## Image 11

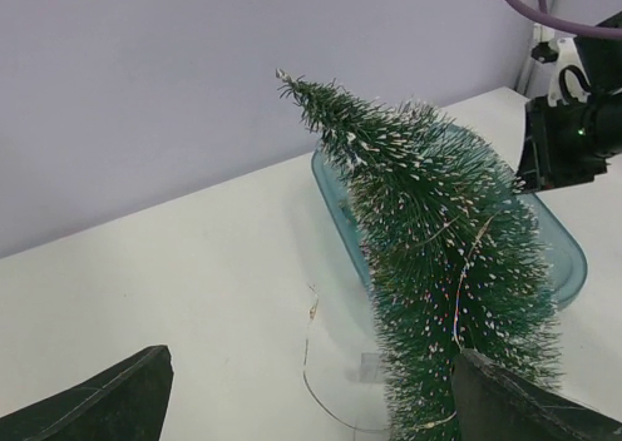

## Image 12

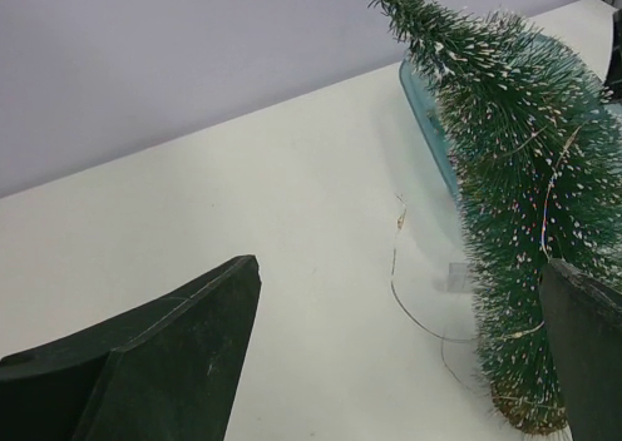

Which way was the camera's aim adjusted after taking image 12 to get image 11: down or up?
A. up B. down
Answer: A. up
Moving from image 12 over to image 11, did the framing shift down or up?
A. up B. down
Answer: A. up
